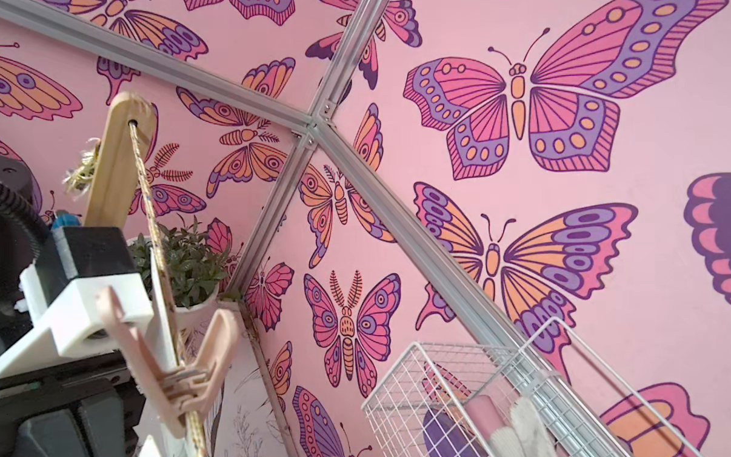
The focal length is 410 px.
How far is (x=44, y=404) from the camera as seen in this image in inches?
6.37

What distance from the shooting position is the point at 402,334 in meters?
0.569

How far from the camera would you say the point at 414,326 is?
21.93 inches

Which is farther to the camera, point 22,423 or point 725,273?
point 725,273

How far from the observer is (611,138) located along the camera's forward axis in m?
0.438

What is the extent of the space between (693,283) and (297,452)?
558 millimetres

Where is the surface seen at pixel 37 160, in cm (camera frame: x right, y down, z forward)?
(-51.5, -10.1, 57.3)

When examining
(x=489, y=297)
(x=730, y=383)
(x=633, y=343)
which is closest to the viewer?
(x=730, y=383)

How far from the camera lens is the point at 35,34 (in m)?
0.503

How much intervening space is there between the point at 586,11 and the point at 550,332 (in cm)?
30.3

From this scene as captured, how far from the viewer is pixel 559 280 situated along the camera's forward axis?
44.3cm

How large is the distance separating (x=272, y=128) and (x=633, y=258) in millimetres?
572

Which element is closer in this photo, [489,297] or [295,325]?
[489,297]

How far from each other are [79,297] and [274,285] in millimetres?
696

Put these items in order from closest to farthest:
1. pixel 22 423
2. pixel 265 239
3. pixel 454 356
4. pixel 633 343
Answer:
1. pixel 22 423
2. pixel 633 343
3. pixel 454 356
4. pixel 265 239

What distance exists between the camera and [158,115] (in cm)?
63.7

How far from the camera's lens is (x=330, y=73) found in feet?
2.428

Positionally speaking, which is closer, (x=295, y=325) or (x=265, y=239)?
(x=295, y=325)

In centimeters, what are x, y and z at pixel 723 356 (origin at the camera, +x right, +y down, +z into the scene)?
(26.2, 9.2, 35.1)

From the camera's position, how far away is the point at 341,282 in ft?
2.228

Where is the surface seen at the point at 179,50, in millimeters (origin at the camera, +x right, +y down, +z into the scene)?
(-286, -251, 605)

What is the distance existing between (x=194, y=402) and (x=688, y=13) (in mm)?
488

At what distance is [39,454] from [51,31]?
54.8 centimetres
